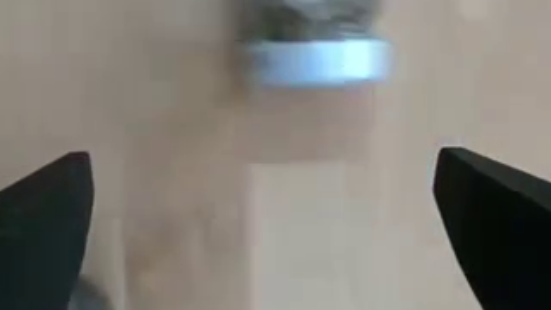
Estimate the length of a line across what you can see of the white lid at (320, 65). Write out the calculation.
Real size ≈ 1.3 cm
Opposite edges: (320, 42), (321, 85)
Apparent size = sqrt((321 - 320)^2 + (85 - 42)^2) = 43 px
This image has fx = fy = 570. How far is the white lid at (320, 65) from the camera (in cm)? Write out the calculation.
Distance = focal length * real size / apparent size = 570 * 1.3 / 43 = 17.2 cm
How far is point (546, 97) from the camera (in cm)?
21.5
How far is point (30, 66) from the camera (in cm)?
20.9
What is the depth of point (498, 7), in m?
0.213
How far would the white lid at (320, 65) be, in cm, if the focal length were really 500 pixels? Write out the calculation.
Distance = focal length * real size / apparent size = 500 * 1.3 / 43 = 15.1 cm
